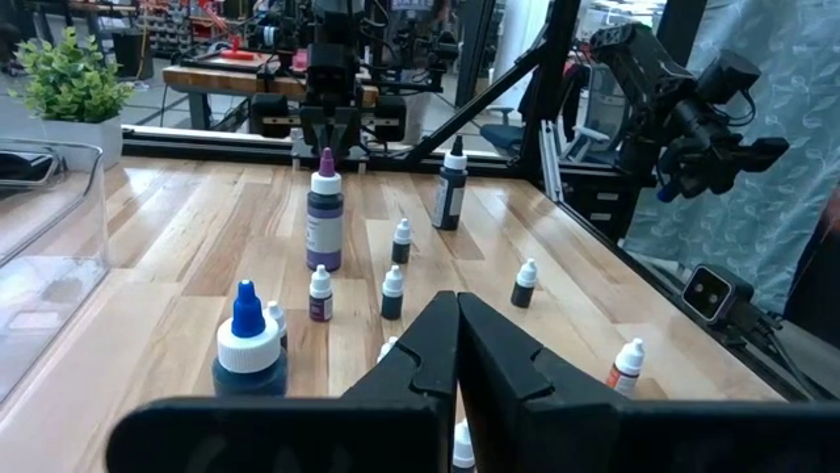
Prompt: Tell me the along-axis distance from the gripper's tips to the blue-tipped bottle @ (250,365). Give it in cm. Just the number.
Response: 6.3

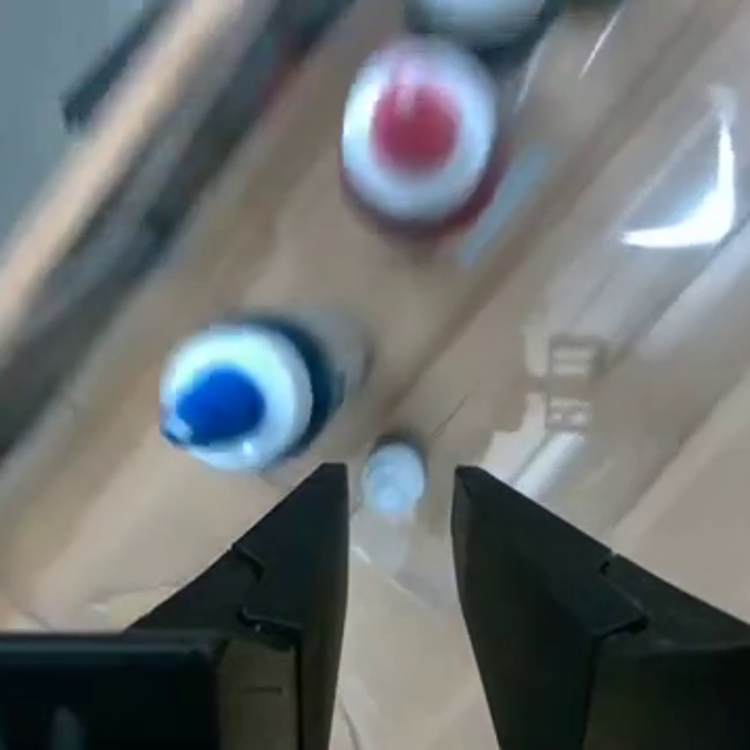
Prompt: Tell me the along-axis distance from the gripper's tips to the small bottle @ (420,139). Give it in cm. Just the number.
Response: 2.4

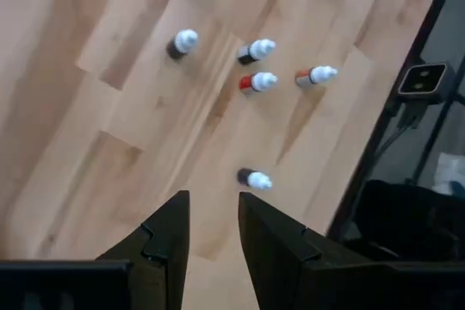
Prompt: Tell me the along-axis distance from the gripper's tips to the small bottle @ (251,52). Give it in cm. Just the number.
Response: 19.7

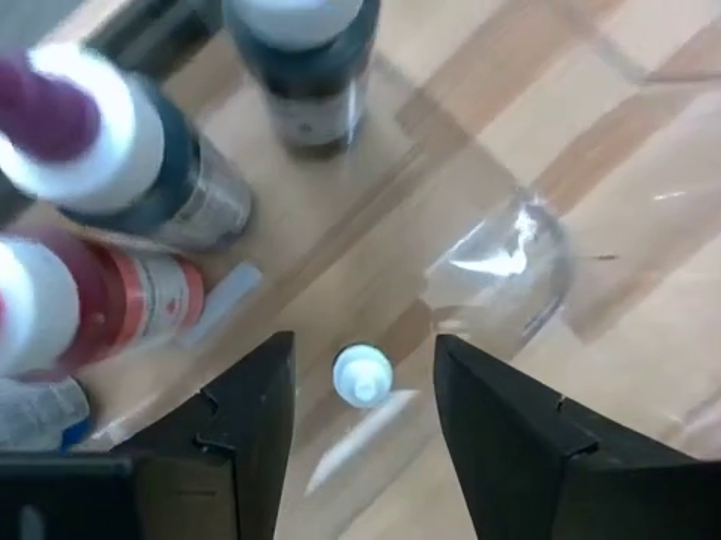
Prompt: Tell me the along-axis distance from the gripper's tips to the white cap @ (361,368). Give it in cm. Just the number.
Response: 3.0

